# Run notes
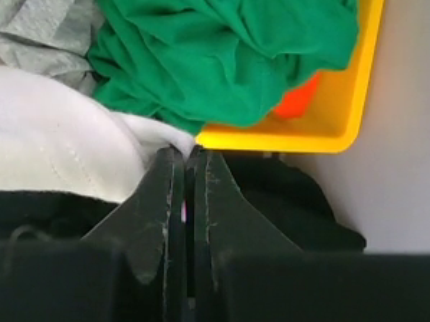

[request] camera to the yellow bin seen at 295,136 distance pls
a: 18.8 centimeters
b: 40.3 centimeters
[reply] b
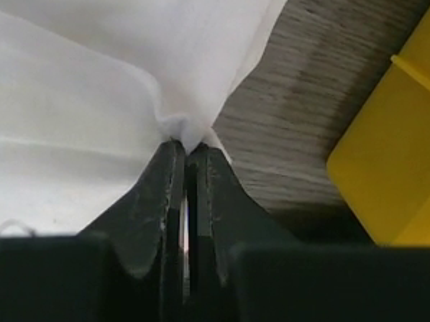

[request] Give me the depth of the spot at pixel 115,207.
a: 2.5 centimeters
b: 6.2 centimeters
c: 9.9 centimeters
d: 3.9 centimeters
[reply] c
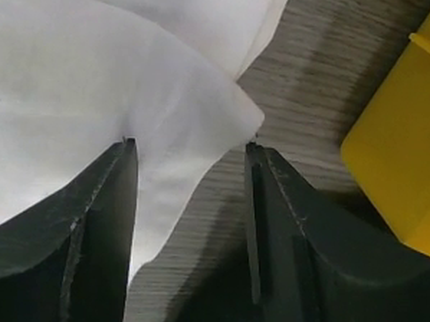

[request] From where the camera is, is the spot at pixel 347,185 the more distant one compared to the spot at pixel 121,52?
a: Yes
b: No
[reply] a
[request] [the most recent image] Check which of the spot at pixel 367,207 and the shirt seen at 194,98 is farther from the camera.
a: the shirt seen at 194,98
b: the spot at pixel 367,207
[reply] b
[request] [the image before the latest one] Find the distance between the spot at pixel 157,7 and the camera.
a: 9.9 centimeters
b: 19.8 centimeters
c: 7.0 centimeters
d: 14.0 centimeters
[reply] d
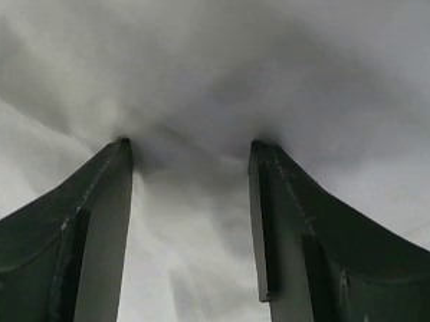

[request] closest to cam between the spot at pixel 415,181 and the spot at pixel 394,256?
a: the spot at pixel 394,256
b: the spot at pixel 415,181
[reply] a
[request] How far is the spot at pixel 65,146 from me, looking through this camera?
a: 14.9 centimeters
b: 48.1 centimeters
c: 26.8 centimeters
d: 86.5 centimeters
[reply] a
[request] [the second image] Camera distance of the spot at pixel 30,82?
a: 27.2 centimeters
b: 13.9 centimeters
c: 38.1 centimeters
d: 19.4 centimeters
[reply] b
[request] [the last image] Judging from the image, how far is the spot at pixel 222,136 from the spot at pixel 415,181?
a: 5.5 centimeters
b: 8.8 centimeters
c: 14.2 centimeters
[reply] a
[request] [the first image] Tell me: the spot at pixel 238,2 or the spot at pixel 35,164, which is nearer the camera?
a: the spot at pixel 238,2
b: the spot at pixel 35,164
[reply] b
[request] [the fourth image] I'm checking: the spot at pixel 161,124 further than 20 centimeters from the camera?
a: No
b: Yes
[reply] a
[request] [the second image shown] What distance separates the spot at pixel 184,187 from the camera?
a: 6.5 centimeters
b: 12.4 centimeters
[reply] b
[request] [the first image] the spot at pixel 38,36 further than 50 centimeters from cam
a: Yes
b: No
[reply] b
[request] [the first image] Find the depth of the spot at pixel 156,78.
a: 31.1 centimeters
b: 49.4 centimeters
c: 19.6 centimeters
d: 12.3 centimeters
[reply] a
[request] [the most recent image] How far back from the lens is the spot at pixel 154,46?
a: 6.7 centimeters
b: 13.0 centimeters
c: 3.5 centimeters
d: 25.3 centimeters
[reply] b
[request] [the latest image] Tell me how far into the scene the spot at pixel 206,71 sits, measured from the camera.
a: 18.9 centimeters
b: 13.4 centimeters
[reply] b
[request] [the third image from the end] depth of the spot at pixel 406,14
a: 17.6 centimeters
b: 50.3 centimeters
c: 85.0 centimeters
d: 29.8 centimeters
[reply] a
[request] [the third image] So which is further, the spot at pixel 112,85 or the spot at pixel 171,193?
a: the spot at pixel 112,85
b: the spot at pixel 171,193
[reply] b
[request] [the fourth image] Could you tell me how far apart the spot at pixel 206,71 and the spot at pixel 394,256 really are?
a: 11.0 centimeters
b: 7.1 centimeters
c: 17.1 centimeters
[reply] b
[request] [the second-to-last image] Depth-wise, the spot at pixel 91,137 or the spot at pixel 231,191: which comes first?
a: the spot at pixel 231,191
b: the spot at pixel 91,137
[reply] b
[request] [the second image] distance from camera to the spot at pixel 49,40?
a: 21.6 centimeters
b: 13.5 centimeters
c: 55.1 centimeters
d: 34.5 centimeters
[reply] b
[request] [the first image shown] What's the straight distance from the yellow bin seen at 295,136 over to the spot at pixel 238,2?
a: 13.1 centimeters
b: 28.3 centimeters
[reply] a
